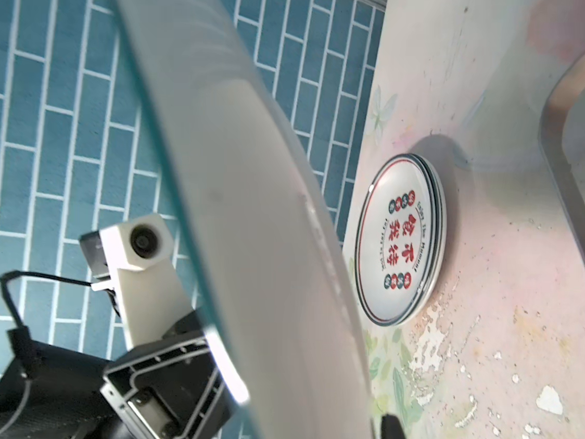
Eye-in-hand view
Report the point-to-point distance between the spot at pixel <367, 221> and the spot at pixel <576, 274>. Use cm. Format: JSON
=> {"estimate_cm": 30}
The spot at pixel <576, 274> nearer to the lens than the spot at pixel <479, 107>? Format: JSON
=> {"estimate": true}
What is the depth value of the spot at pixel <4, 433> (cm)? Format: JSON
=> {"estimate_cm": 24}
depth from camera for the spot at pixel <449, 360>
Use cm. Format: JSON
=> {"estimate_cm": 33}
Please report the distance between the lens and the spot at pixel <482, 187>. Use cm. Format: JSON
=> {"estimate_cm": 32}
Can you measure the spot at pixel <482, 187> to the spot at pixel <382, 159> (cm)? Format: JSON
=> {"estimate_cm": 25}
